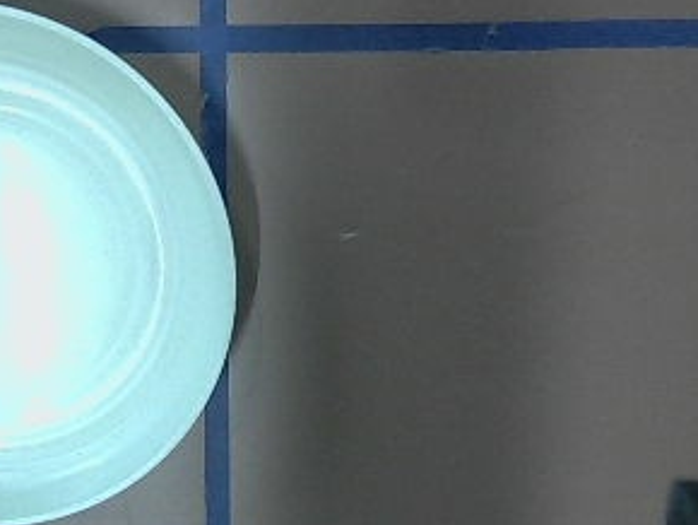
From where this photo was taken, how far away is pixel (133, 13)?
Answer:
about 40 cm
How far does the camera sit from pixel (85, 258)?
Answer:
about 41 cm
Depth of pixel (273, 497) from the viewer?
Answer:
about 45 cm
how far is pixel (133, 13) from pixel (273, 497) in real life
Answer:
about 20 cm
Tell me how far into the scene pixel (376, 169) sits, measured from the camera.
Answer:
about 42 cm
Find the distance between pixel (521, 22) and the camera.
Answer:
about 41 cm
